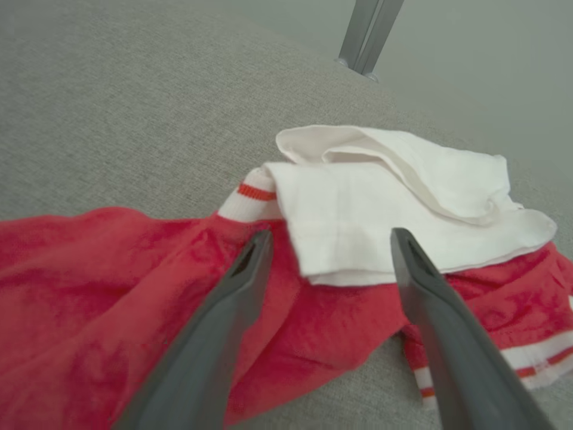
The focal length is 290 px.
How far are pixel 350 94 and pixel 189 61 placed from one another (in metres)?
0.14

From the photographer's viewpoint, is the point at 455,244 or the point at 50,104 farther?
the point at 50,104

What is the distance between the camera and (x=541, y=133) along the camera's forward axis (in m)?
0.49

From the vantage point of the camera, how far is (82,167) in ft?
0.54

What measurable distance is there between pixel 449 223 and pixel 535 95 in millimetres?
537

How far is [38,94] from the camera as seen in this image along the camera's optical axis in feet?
0.61

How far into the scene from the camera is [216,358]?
0.218ft

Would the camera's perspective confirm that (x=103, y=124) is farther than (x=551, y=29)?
No

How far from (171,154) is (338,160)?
0.10 meters

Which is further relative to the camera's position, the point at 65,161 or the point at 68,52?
the point at 68,52

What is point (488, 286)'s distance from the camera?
0.393ft

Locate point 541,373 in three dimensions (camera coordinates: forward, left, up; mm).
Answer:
(97, -95, -59)

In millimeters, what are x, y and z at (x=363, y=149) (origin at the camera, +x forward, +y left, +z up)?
(131, -35, 30)

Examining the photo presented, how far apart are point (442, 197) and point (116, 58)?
0.24m

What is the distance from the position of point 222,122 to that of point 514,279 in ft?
0.61

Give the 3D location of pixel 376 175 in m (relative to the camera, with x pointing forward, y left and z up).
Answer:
(0.126, -0.040, 0.017)

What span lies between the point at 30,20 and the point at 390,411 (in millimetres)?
349

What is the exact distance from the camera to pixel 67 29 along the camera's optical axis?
23.0 cm

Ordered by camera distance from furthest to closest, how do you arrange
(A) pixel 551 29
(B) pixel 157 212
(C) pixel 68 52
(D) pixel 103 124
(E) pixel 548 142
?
(E) pixel 548 142
(A) pixel 551 29
(C) pixel 68 52
(D) pixel 103 124
(B) pixel 157 212

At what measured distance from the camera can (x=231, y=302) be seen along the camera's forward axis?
7.8 cm

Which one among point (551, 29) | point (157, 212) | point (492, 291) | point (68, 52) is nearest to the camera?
point (492, 291)

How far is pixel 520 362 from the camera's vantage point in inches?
4.06

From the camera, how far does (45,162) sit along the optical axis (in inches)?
6.41
